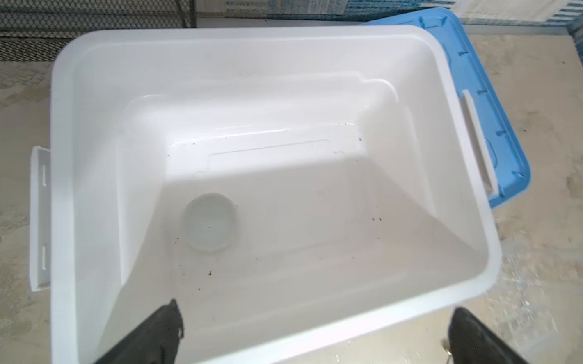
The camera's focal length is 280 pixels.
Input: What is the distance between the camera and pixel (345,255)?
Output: 15 inches
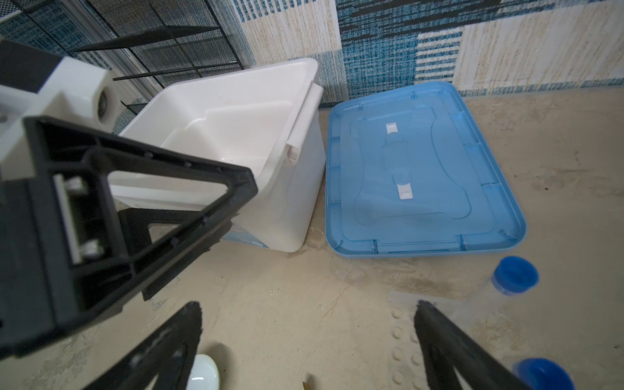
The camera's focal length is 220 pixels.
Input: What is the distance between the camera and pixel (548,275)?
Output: 10 inches
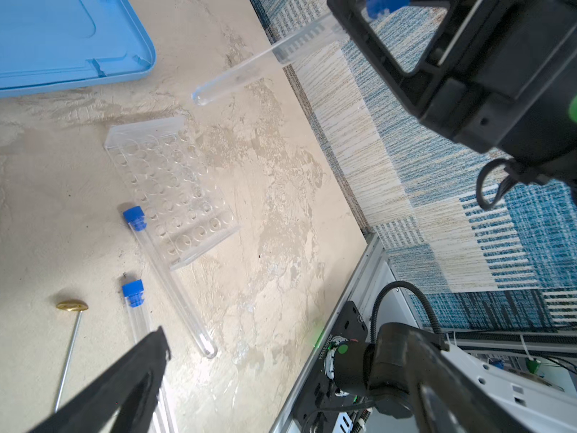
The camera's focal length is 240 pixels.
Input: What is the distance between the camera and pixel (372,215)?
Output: 23 inches
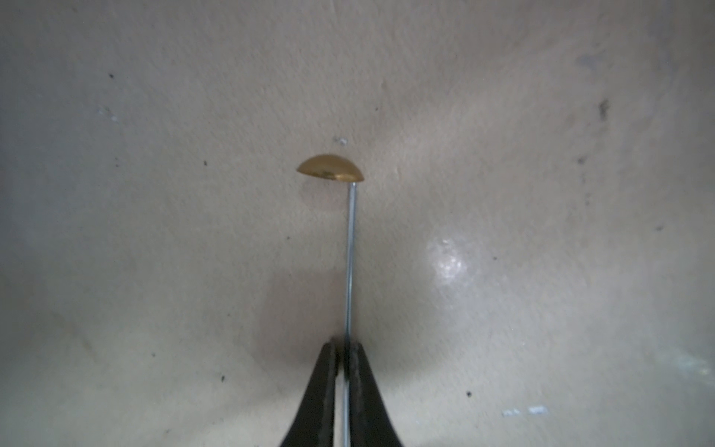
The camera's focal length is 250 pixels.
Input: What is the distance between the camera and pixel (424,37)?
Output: 3 inches
